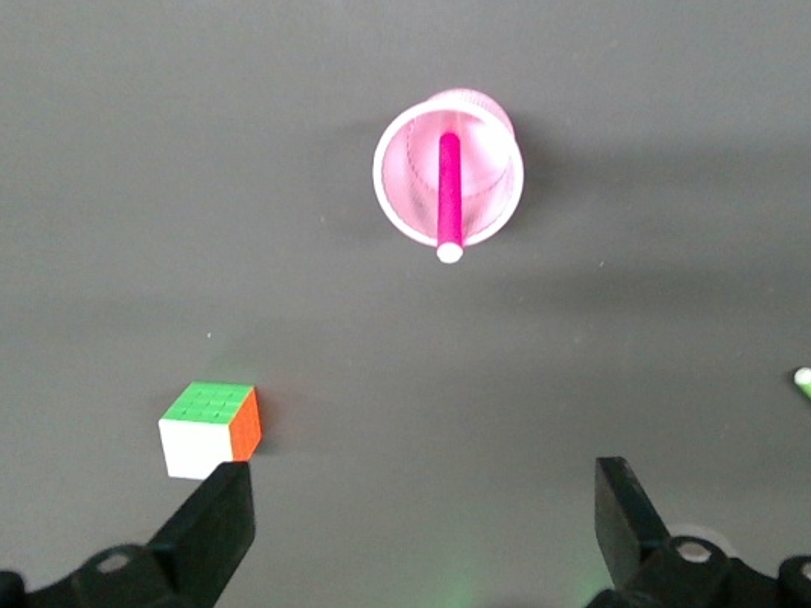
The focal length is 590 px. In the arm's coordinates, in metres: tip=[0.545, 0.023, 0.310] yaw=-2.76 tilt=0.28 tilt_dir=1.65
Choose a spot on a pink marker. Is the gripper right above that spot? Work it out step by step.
Pink marker: pixel (450, 147)
Where the gripper would land: (483, 214)
Gap right in the picture ≈ -0.019 m
Gap up in the picture ≈ 0.060 m
Picture right, in the arm's axes = (cos(yaw), sin(yaw)) = (cos(-2.76), sin(-2.76)) = (-0.928, -0.372)
Picture up, in the arm's axes = (-sin(yaw), cos(yaw)) = (0.372, -0.928)
Move = gap right * picture right + gap up * picture up = -0.019 * (-0.928, -0.372) + 0.060 * (0.372, -0.928) = (0.040, -0.049) m
Target = tip + move = (0.545, 0.023) + (0.040, -0.049) = (0.585, -0.026) m
Distance to move = sqrt(0.040^2 + (-0.049)^2) = 0.063 m
Lined up (within 0.02 m)? 0.063 >= 0.02, so no
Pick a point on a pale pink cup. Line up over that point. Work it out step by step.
Pale pink cup: pixel (409, 162)
Where the gripper would land: (483, 214)
Gap right in the picture ≈ -0.054 m
Gap up in the picture ≈ 0.043 m
Picture right, in the arm's axes = (cos(yaw), sin(yaw)) = (cos(-2.76), sin(-2.76)) = (-0.928, -0.372)
Picture up, in the arm's axes = (-sin(yaw), cos(yaw)) = (0.372, -0.928)
Move = gap right * picture right + gap up * picture up = -0.054 * (-0.928, -0.372) + 0.043 * (0.372, -0.928) = (0.066, -0.020) m
Target = tip + move = (0.545, 0.023) + (0.066, -0.020) = (0.611, 0.003) m
Distance to move = sqrt(0.066^2 + (-0.020)^2) = 0.069 m
Already lined up (within 0.02 m)? 0.069 >= 0.02, so no
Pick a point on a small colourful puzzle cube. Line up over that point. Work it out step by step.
Small colourful puzzle cube: pixel (211, 427)
Where the gripper would land: (483, 214)
Gap right in the picture ≈ -0.225 m
Gap up in the picture ≈ -0.168 m
Picture right, in the arm's axes = (cos(yaw), sin(yaw)) = (cos(-2.76), sin(-2.76)) = (-0.928, -0.372)
Picture up, in the arm's axes = (-sin(yaw), cos(yaw)) = (0.372, -0.928)
Move = gap right * picture right + gap up * picture up = -0.225 * (-0.928, -0.372) + (-0.168) * (0.372, -0.928) = (0.146, 0.240) m
Target = tip + move = (0.545, 0.023) + (0.146, 0.240) = (0.691, 0.263) m
Distance to move = sqrt(0.146^2 + 0.240^2) = 0.281 m
Already lined up (within 0.02 m)? 0.281 >= 0.02, so no
